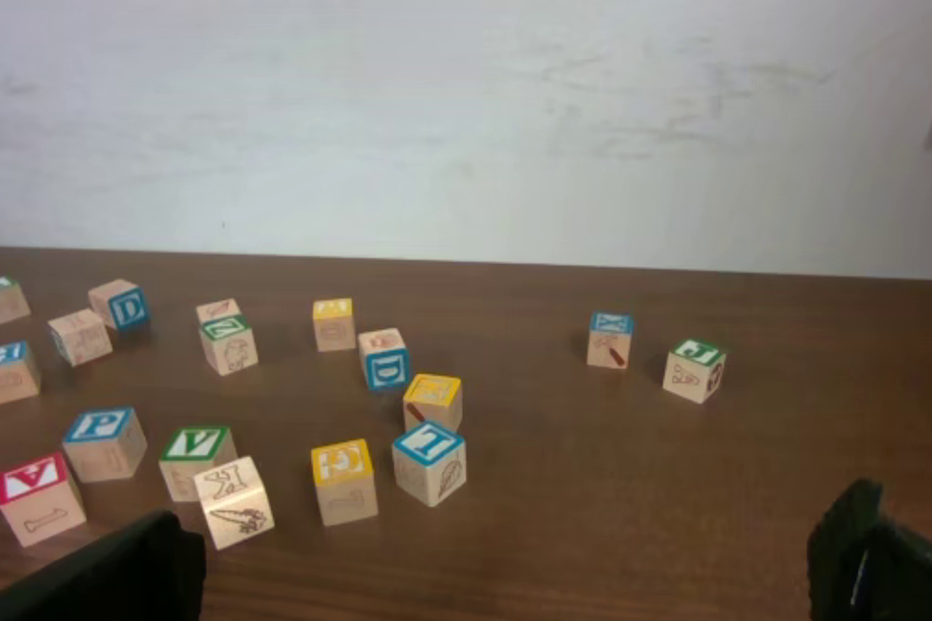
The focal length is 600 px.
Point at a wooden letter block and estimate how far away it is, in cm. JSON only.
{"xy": [341, 461], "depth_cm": 32.9}
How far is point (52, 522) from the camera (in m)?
0.318
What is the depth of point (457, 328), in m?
0.522
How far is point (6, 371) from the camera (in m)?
0.420
